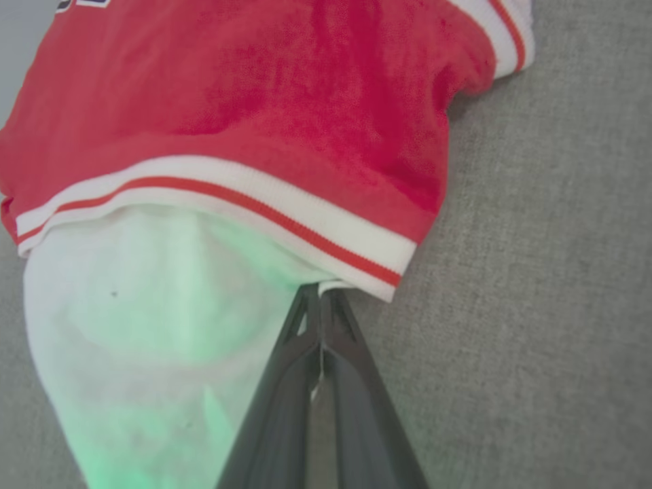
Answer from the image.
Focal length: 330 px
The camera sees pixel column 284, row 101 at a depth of 10.7 cm.
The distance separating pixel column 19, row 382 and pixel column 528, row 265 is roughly 24.7 cm.
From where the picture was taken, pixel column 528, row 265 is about 9.8 cm away.
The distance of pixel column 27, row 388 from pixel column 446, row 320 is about 21.2 cm.
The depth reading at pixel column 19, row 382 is 17.5 cm.
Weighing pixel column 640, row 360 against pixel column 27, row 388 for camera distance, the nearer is pixel column 640, row 360.
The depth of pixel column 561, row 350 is 9.3 cm.
